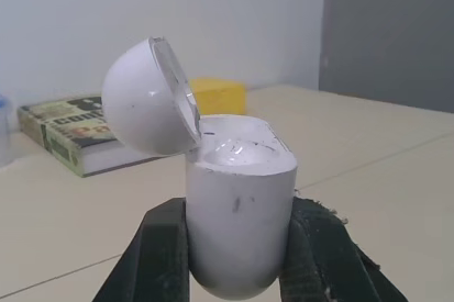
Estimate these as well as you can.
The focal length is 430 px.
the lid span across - 16 millimetres
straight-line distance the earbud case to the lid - 25 millimetres
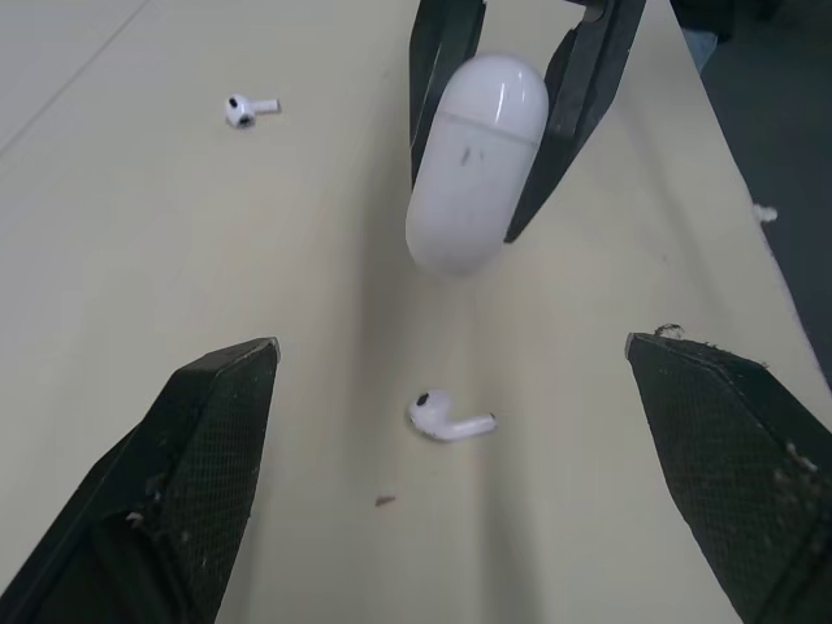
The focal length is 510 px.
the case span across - 19 millimetres
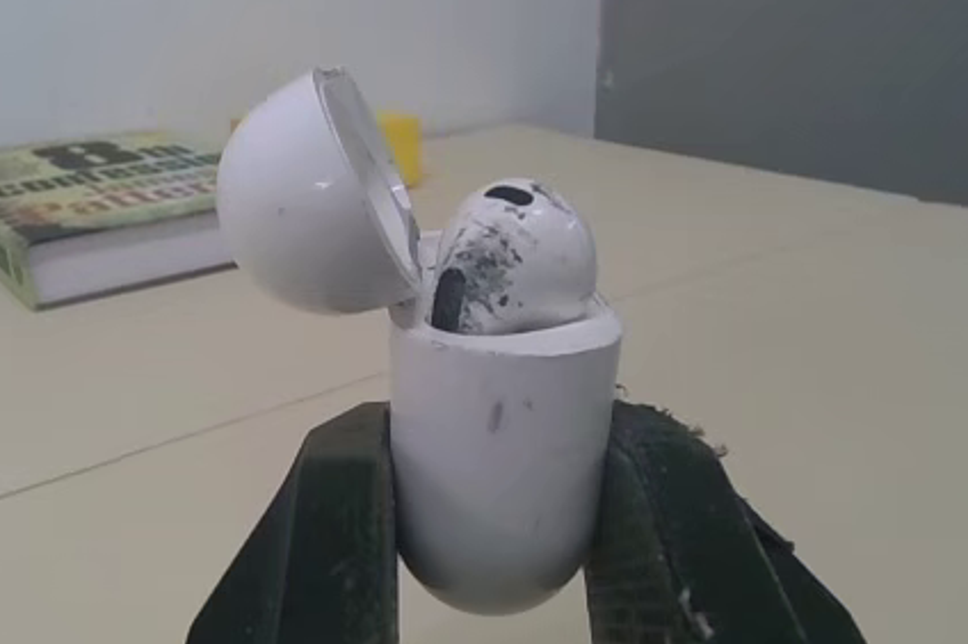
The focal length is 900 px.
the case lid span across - 16 millimetres
